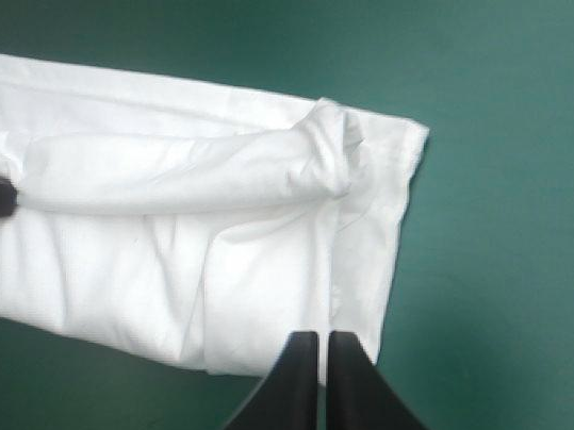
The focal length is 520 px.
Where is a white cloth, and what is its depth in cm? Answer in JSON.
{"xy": [197, 220], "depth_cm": 31.7}
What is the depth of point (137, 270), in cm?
32.0
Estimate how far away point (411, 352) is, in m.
0.277
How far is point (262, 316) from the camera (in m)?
0.280
